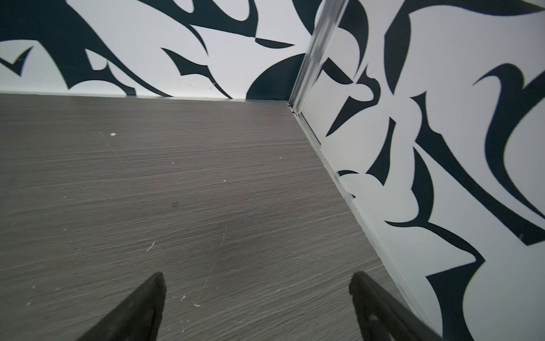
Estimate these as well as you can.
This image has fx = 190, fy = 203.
- Can you tell how far the spot at x=476, y=150 is from the camera in inches? Just the number.
= 9.8
- In this picture, how far from the camera is the spot at x=146, y=232 in inches? Just the number.
= 10.1
- Depth to the spot at x=347, y=109, please. [inches] Just the number.
= 17.2
